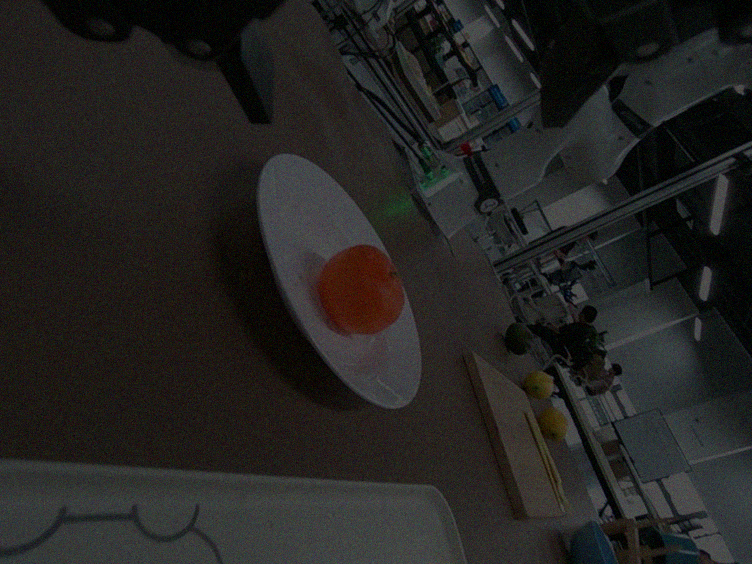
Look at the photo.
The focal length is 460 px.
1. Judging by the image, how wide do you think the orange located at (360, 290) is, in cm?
6.6
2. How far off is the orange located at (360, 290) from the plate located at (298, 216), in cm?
8.8
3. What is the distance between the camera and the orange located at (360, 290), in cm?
34.4
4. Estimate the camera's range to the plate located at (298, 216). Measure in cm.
37.9
